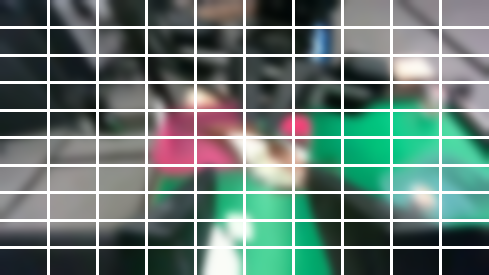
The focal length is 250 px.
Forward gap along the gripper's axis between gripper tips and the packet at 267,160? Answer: 1.9 in
